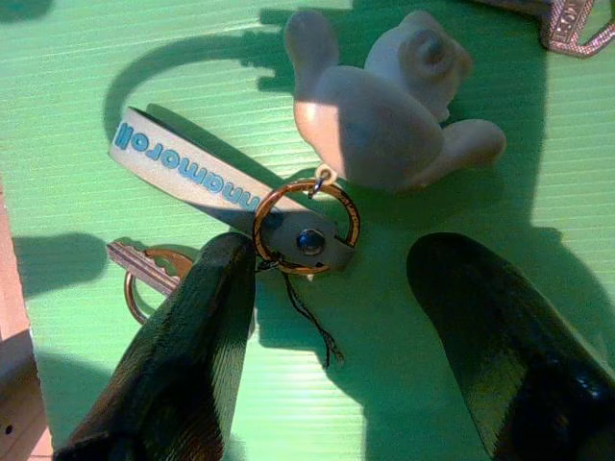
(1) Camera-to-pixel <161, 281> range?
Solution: 0.110 m
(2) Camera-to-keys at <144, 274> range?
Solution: 0.110 m
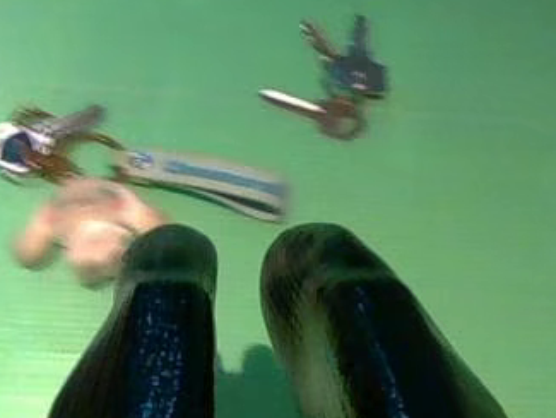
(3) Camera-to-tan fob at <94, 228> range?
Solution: 0.191 m
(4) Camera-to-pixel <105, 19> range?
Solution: 0.239 m
